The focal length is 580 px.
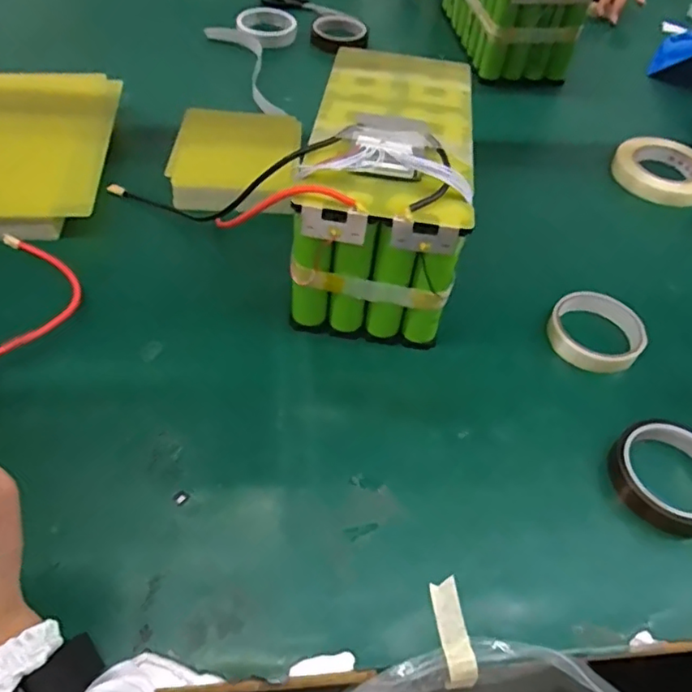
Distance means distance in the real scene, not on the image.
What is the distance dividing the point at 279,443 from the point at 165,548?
11.3cm

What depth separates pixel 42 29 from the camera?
1.157 metres

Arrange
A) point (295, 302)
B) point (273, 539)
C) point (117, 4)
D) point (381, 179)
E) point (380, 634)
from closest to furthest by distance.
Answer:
point (380, 634), point (273, 539), point (381, 179), point (295, 302), point (117, 4)

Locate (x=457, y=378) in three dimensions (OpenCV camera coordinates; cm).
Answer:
(10.1, 2.9, 52.0)

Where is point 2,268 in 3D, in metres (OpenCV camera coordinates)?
(-0.355, -0.080, 0.606)

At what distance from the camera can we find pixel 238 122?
68.6 cm

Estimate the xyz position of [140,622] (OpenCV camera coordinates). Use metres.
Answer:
(-0.131, 0.176, 0.369)

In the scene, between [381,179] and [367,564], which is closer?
[367,564]

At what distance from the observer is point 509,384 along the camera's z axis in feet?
1.696

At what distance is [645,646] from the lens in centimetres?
38.3

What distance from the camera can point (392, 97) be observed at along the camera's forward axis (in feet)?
1.789

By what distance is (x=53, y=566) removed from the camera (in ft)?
1.282

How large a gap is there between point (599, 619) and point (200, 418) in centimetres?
32.8

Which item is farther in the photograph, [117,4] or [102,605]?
[117,4]

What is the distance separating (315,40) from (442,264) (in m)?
0.639

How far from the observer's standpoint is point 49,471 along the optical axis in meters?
0.433

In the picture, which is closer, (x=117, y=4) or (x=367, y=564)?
(x=367, y=564)

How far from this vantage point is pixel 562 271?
63.4 cm

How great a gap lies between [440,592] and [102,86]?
27.49 inches

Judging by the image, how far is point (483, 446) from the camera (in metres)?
0.478

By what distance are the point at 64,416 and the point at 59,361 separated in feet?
0.229

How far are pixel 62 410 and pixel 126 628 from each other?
0.189m

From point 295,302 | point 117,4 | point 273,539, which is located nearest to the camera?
point 273,539
